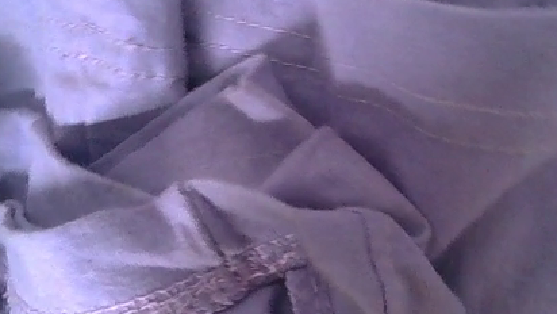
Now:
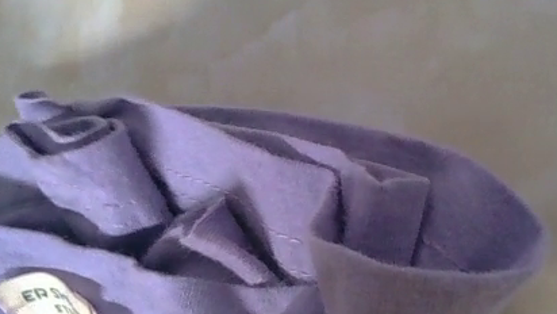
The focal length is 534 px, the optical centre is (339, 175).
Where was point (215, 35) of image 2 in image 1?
out of view
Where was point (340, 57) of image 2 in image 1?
out of view
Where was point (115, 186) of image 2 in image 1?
moved
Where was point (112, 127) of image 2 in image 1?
moved
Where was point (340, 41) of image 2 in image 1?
out of view
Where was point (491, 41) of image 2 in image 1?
out of view
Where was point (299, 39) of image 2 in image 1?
out of view
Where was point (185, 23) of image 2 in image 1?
out of view
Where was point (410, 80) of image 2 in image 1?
out of view
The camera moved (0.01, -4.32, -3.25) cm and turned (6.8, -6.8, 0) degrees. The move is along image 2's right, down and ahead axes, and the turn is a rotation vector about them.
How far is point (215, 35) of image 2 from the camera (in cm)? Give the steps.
In image 1: out of view, so can't triangulate
Estimated depth ≈ 17.7 cm
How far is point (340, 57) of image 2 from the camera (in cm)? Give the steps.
In image 1: out of view, so can't triangulate
Estimated depth ≈ 15.5 cm
